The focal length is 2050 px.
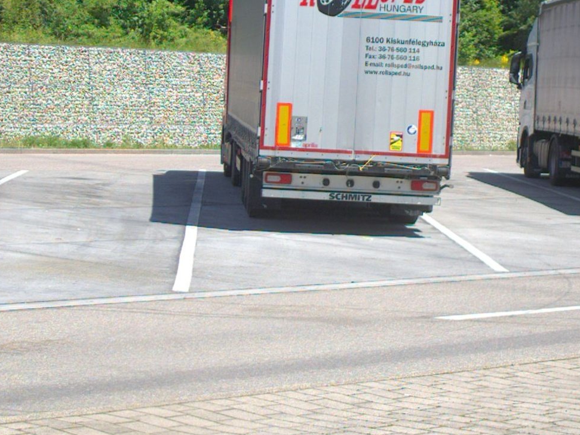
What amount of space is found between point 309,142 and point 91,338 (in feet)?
40.1

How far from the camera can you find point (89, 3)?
55.9 m

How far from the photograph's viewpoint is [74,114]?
52.1 m

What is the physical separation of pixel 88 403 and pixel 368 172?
19628 mm

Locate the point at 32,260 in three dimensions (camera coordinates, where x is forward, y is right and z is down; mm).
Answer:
(21305, -2689, 450)

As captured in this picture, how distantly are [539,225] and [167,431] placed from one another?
841 inches

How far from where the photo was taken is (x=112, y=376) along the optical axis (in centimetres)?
1225

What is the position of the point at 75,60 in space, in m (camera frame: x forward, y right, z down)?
(52.23, -5.49, -3.99)

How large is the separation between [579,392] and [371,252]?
42.7 ft

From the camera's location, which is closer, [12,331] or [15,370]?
[15,370]

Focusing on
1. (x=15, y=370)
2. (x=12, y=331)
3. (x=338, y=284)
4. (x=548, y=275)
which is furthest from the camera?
(x=548, y=275)

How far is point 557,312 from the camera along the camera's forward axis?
57.0 feet

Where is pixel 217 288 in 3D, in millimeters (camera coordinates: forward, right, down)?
(19563, -688, 679)

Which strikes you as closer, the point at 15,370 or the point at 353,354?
the point at 15,370

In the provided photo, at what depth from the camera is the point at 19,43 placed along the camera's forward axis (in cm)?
5105

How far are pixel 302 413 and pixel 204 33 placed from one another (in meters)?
49.0

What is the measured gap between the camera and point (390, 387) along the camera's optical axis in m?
10.8

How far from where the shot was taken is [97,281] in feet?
64.1

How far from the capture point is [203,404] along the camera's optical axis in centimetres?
999

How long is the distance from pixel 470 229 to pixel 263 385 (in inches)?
672

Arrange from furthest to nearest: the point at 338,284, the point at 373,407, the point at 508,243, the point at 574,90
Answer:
the point at 574,90, the point at 508,243, the point at 338,284, the point at 373,407

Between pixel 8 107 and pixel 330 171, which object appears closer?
pixel 330 171

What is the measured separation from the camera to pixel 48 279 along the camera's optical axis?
64.1ft
